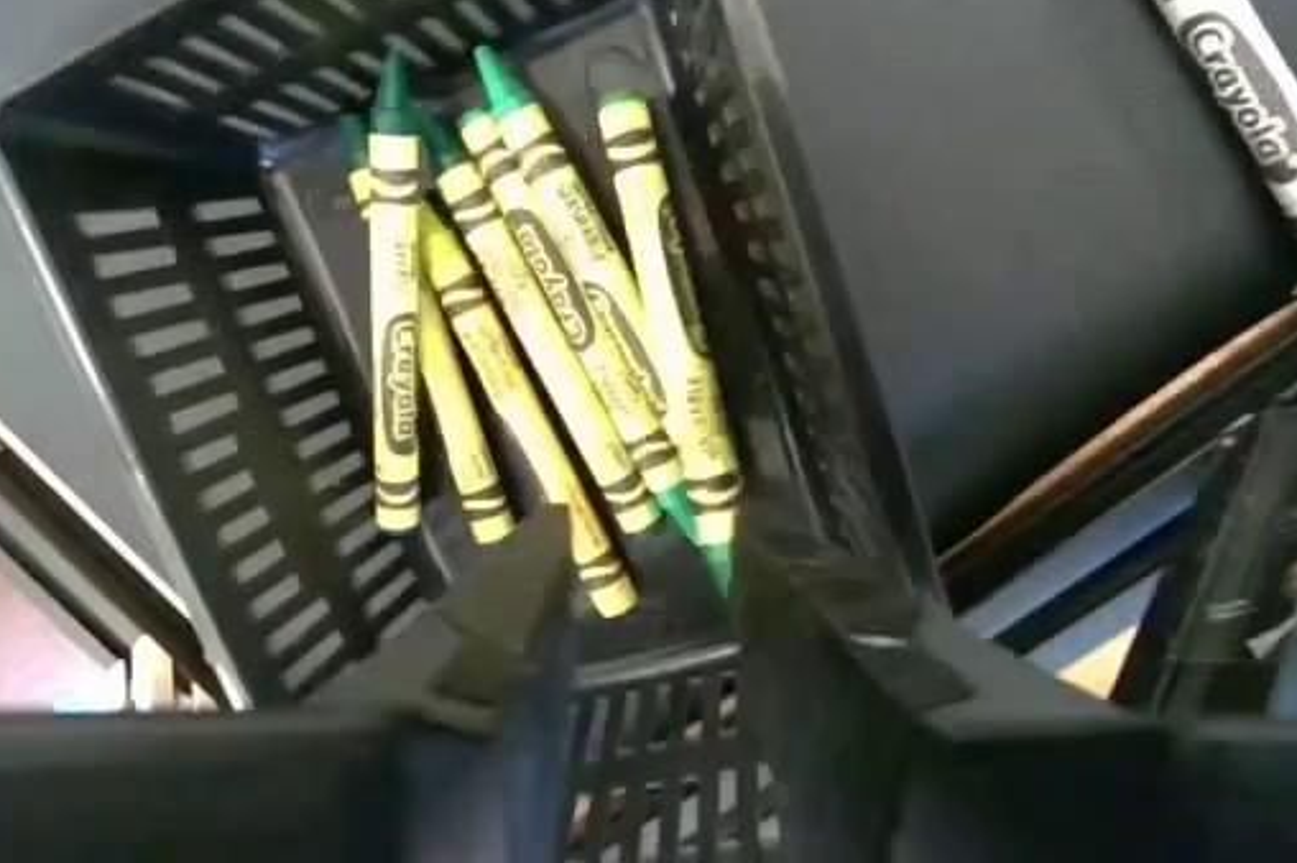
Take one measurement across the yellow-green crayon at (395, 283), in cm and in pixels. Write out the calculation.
True size ≈ 8.8 cm
Edges: (395, 54), (395, 529)
Size in the image = 529 - 54 = 475 px
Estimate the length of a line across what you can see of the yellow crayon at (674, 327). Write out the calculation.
True size ≈ 8.1 cm
Edges: (618, 96), (726, 542)
Size in the image = √((726 - 618)² + (542 - 96)²) = 459 px
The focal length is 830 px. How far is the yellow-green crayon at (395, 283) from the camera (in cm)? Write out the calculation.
Distance from the camera = focal length · true size / size in the image = 830 · 8.8 / 475 = 15.4 cm
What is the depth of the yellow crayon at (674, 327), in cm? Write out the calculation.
Distance from the camera = focal length · true size / size in the image = 830 · 8.1 / 459 = 14.6 cm
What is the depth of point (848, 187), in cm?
14.5
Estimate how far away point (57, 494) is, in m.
0.21
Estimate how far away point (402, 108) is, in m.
0.14
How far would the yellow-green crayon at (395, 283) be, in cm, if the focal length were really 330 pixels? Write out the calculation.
Distance from the camera = focal length · true size / size in the image = 330 · 8.8 / 475 = 6.1 cm
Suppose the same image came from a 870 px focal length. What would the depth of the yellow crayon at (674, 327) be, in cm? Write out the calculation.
Distance from the camera = focal length · true size / size in the image = 870 · 8.1 / 459 = 15.4 cm
